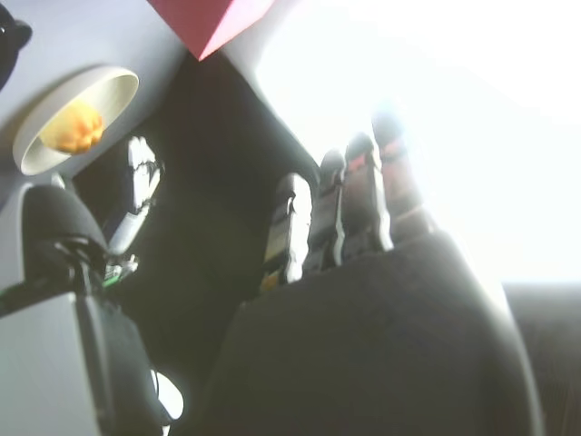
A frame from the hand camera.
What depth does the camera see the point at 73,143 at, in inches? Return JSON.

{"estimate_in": 15.5}

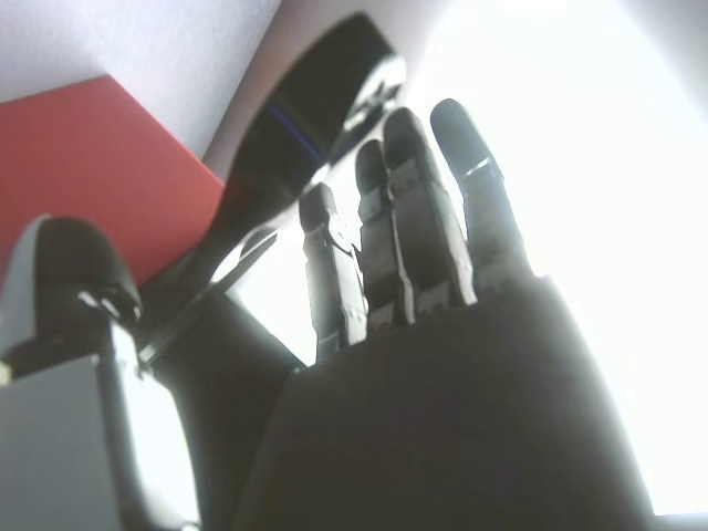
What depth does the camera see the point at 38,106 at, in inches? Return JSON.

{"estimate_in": 6.7}

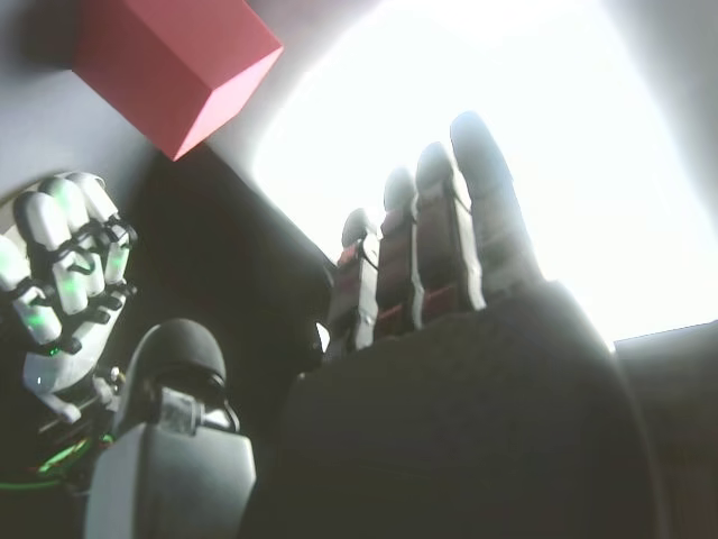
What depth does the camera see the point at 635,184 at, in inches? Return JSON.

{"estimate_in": 18.7}

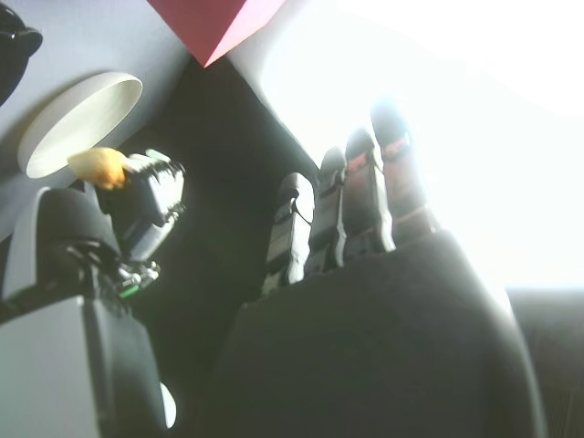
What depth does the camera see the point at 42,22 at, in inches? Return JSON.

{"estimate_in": 8.8}

